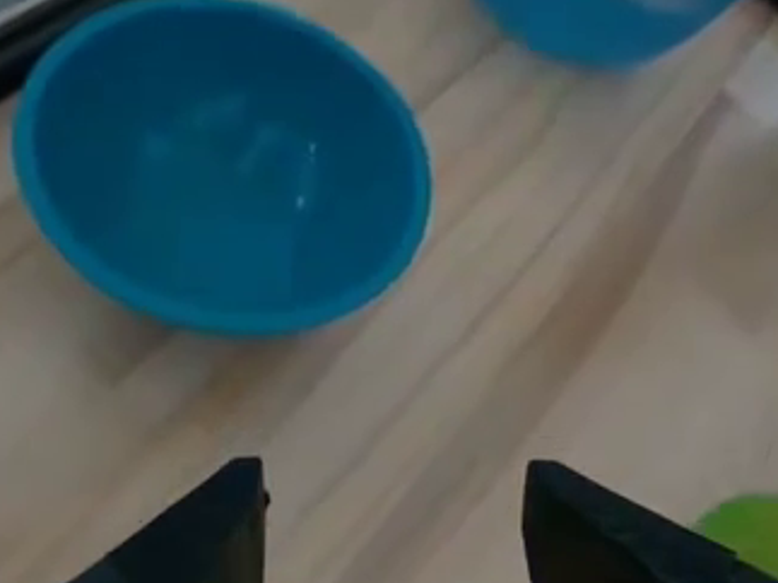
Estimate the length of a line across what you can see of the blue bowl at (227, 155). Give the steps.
True span ≈ 15.2 cm
Edges: (13, 163), (427, 163)
Span in pixels = 427 − 13 = 414 px
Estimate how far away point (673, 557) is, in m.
0.08
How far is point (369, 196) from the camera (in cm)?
32.3
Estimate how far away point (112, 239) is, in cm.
30.8
